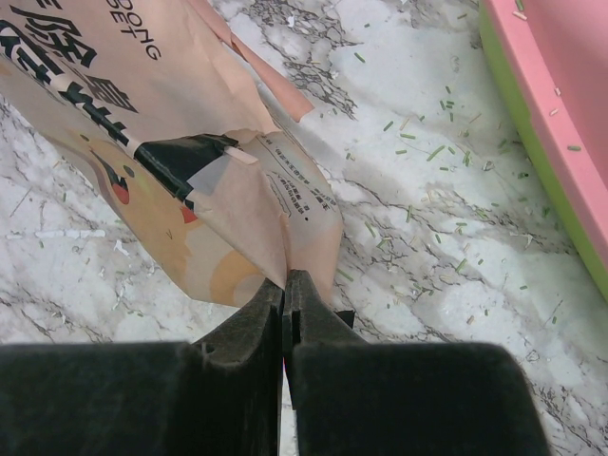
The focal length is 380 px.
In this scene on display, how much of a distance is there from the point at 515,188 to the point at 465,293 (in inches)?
3.22

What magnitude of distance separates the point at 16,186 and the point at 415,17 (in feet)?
1.15

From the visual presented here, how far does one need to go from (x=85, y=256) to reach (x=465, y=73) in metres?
0.33

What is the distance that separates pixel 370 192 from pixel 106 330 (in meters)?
0.23

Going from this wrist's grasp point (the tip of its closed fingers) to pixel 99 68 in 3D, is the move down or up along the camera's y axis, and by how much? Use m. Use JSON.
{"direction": "up", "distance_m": 0.076}

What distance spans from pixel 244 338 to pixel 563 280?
0.26 metres

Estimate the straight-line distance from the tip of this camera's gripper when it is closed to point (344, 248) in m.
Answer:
0.13

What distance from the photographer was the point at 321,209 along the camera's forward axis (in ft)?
0.56

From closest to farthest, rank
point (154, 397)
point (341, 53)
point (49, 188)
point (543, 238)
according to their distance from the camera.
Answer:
point (154, 397) < point (543, 238) < point (341, 53) < point (49, 188)

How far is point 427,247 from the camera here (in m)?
0.27

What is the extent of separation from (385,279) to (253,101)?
0.16 metres

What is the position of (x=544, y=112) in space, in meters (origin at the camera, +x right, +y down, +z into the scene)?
(0.119, -0.058, 0.184)

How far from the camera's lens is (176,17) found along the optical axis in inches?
6.85

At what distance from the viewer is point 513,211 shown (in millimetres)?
263

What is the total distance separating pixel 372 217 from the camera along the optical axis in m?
0.28

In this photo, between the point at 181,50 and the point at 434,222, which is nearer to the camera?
the point at 181,50

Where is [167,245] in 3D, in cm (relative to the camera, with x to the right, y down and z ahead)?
(-6.8, 0.8, 18.4)

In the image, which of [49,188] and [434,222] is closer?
[434,222]

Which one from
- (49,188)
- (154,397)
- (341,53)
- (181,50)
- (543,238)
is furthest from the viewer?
(49,188)

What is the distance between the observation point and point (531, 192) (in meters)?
0.26

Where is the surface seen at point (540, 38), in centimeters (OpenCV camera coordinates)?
(11.6, -9.5, 18.3)

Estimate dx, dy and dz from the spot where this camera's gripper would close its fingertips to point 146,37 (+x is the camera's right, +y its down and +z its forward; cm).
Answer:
(-6.1, -10.1, 0.9)

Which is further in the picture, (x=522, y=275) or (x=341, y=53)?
(x=341, y=53)

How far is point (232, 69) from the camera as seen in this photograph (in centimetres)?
18.5

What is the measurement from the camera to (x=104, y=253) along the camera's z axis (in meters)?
0.30

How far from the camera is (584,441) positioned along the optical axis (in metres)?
0.25

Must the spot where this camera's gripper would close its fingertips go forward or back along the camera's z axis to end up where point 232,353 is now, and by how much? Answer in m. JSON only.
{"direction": "back", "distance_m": 0.077}
